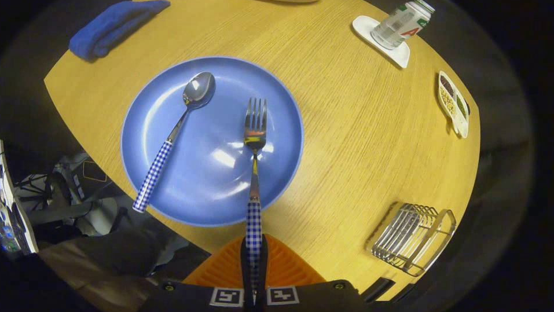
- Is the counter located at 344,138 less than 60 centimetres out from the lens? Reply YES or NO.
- YES
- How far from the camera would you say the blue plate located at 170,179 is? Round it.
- approximately 18 centimetres
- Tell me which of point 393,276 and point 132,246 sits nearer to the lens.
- point 393,276
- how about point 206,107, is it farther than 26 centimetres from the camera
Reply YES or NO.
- NO
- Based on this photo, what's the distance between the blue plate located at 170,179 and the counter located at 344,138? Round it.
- approximately 22 centimetres
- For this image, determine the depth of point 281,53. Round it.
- approximately 24 centimetres
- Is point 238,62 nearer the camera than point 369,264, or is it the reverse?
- point 238,62
